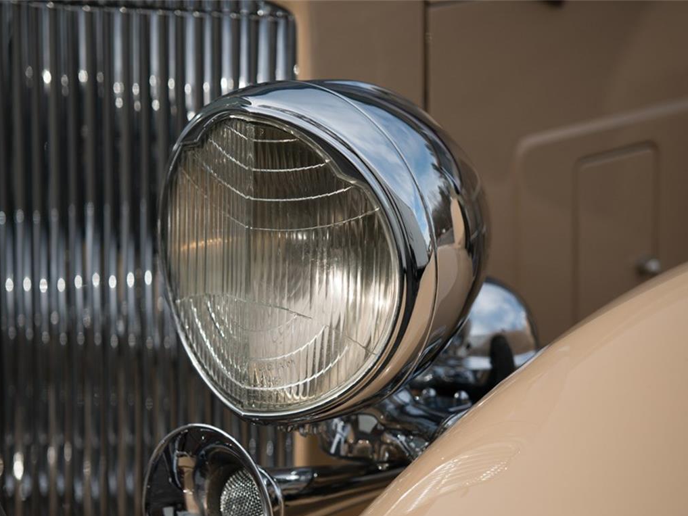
Compare the spot at pixel (679, 370) with the horn mesh screen seen at (242, 509): which one is closer to the camera?
Answer:
The spot at pixel (679, 370)
How much distance separates the camera from the headlight housing seen at (316, 245)?
Answer:
44 inches
What's the camera's distance to the spot at pixel (3, 62)?
Answer:
61 inches
Who's farther from the camera here, the spot at pixel (230, 227) or the spot at pixel (72, 300)?
Answer:
The spot at pixel (72, 300)
The headlight housing seen at (316, 245) is how far from the spot at pixel (679, 370)?
Answer:
11 inches
